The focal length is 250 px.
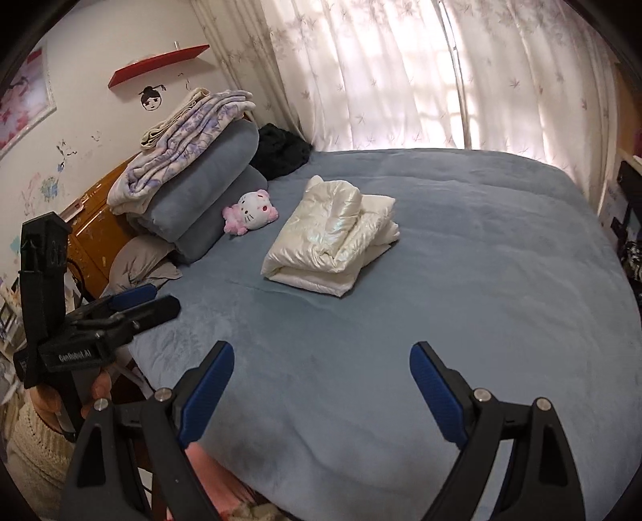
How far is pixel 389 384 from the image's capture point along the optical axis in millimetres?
380

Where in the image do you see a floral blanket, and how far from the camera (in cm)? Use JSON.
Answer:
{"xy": [189, 132], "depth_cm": 66.7}

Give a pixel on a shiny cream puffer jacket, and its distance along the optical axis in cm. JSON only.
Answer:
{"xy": [334, 237], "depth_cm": 54.5}

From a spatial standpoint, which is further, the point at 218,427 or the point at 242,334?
the point at 242,334

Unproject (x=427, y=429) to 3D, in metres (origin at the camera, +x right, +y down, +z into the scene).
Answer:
(0.163, 0.237, 0.303)

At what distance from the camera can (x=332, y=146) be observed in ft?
4.39

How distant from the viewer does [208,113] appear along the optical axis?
2.256ft

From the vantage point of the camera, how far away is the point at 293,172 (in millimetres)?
1219

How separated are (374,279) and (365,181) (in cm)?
49.5

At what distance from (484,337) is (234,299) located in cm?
61.0

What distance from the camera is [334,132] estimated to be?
126.1 cm

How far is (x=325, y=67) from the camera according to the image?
961 mm

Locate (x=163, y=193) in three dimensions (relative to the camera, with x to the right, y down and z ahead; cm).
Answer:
(-52.0, -27.0, 65.9)

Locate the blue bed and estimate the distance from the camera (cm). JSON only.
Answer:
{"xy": [481, 249], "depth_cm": 50.7}

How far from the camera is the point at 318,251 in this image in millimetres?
535

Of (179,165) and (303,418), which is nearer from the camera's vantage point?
(303,418)

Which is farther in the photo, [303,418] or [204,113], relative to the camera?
[204,113]

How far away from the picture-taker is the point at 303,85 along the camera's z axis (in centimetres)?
108.7

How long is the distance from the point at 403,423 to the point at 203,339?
0.51 meters

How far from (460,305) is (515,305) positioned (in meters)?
0.12
